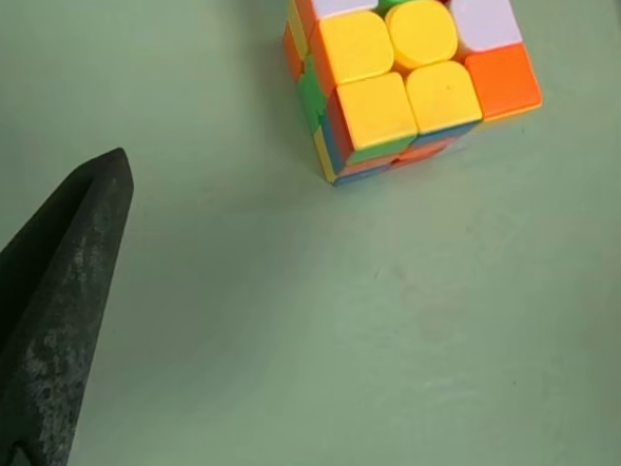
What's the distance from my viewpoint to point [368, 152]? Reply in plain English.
About 18.6 centimetres.

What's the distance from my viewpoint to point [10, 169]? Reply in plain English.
About 22.1 centimetres.

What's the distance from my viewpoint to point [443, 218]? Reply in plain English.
About 23.5 centimetres.

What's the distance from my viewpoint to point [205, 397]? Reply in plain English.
About 22.1 centimetres.

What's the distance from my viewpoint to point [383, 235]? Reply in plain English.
About 23.2 centimetres.

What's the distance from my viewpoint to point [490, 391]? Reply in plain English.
About 23.1 centimetres.

